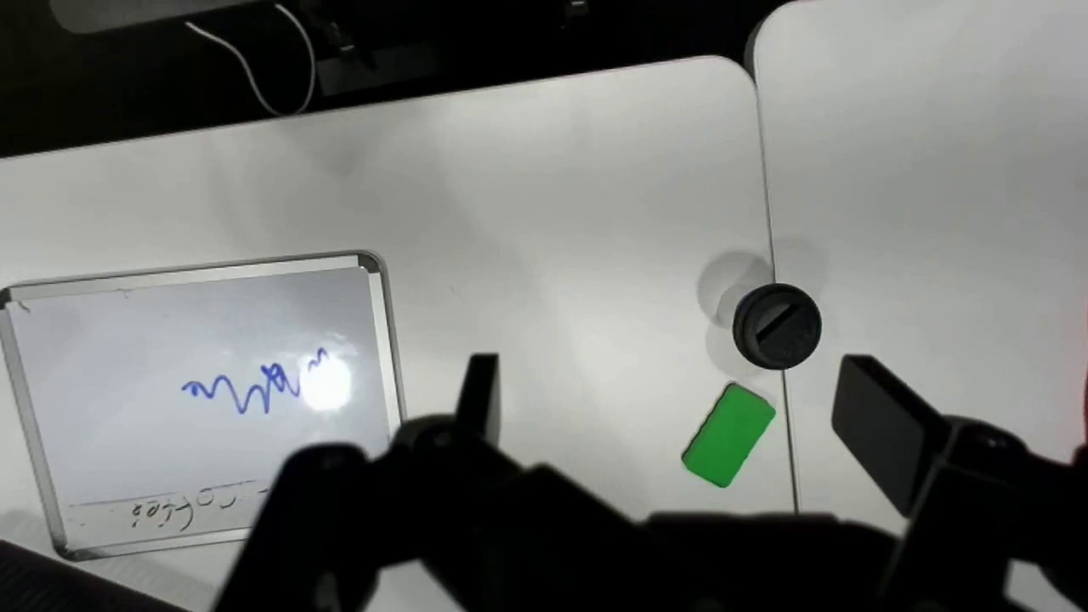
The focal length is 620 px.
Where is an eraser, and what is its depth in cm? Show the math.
Location: (730, 435)
Edges: (701, 477), (755, 393)
Size in pixels = sqrt((755 - 701)**2 + (477 - 393)**2) = 100 px
True size ~ 10.5 cm
Depth = focal length * true size / size in pixels = 620 * 10.5 / 100 = 65.1 cm
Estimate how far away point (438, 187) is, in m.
0.605
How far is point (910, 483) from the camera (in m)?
0.129
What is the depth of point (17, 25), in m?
1.195
